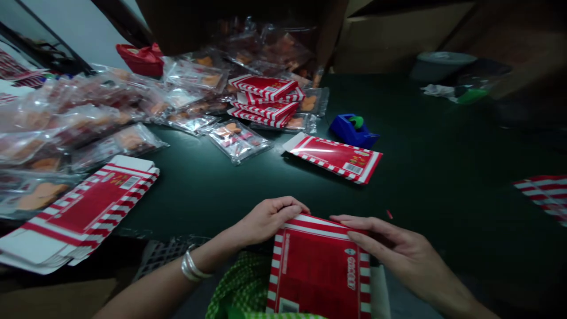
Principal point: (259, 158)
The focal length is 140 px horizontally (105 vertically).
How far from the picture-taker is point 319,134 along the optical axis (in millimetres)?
515

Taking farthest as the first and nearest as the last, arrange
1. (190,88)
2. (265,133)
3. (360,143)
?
1. (190,88)
2. (265,133)
3. (360,143)

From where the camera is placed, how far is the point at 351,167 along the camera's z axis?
0.344 meters

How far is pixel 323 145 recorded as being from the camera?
400 mm

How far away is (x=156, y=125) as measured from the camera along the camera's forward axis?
0.531m

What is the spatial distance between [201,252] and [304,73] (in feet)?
3.095

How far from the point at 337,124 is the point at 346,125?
0.038 m

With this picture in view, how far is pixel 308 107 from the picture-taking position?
0.554 metres

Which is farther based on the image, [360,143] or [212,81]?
[212,81]

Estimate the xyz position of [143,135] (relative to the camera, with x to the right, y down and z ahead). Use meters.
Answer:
(-0.369, -0.097, 0.443)

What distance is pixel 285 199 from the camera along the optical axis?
0.765 feet

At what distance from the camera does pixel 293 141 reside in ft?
1.379

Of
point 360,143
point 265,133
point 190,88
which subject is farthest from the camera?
point 190,88

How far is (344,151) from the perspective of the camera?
37.7 cm

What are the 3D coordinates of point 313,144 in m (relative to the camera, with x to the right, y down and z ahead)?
(0.155, -0.052, 0.405)

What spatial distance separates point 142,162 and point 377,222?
52.8cm

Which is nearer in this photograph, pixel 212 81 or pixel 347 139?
pixel 347 139

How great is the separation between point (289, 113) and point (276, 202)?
0.411m

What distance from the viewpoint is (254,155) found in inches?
16.22

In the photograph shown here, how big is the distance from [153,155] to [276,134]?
1.411 feet

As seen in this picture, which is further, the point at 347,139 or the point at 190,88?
the point at 190,88

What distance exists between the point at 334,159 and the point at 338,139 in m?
0.151

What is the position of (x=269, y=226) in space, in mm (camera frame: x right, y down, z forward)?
(13, 125, 195)
